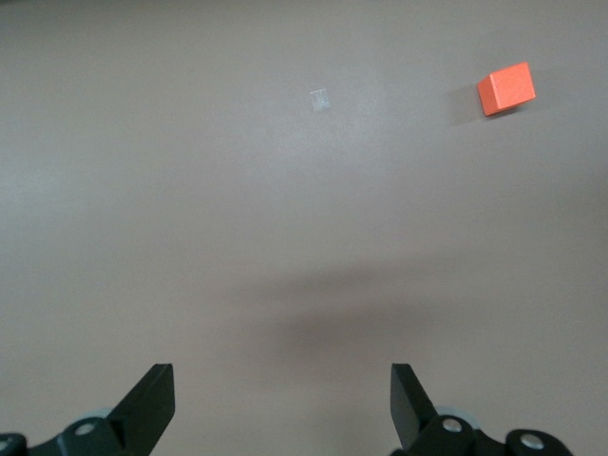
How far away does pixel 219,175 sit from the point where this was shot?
About 57.8 cm
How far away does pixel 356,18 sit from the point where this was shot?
About 53.1 cm
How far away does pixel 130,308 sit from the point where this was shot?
About 62.0 cm
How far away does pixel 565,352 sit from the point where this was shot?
About 56.3 cm
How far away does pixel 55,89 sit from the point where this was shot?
About 58.5 cm
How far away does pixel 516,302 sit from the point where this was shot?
About 56.1 cm
